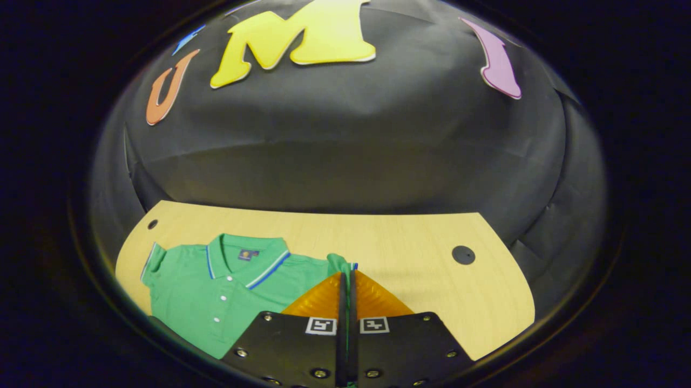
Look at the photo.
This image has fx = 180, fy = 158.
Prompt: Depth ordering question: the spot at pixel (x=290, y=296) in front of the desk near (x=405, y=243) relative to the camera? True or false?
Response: True

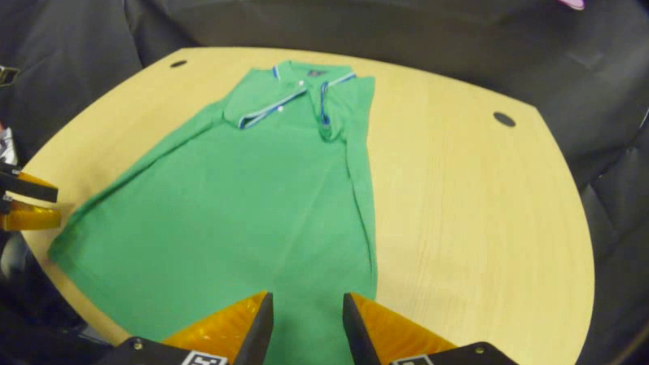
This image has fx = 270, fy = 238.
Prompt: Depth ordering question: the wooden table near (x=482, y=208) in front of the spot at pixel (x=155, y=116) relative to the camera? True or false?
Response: True

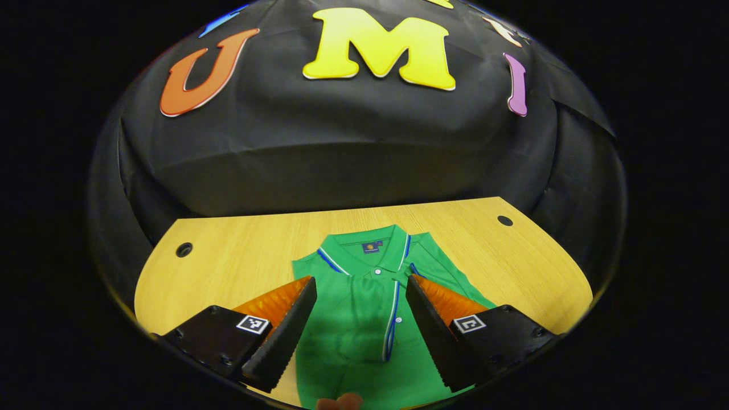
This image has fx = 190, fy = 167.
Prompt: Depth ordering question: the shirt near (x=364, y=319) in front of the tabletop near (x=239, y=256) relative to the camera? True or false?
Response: True

